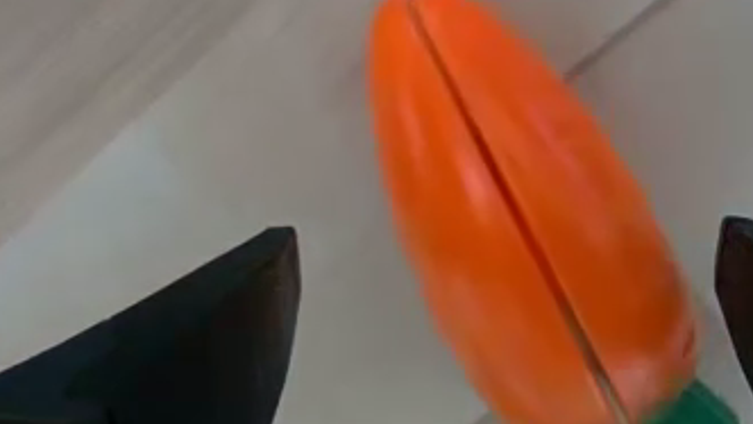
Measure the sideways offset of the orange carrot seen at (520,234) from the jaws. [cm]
0.1 cm to the right

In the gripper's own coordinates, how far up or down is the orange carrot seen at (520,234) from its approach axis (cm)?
0.8 cm up

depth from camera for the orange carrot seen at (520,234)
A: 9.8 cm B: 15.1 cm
A

